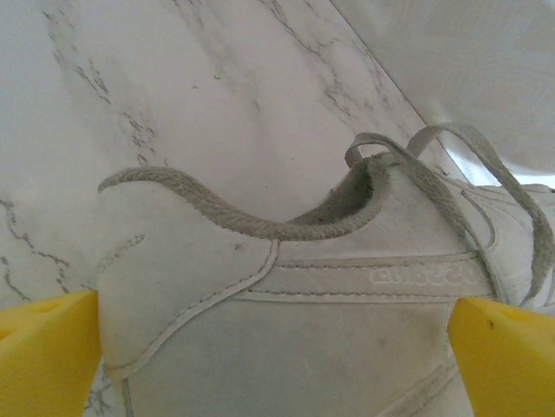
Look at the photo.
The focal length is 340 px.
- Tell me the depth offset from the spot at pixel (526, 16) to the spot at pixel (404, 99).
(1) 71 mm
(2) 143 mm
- 1
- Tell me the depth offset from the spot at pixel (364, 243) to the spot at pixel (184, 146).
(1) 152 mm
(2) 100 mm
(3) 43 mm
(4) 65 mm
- 3
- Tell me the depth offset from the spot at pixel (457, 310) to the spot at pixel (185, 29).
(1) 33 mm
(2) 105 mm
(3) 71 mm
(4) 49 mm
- 4
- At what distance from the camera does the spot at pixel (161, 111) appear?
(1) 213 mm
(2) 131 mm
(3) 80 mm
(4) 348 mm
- 2
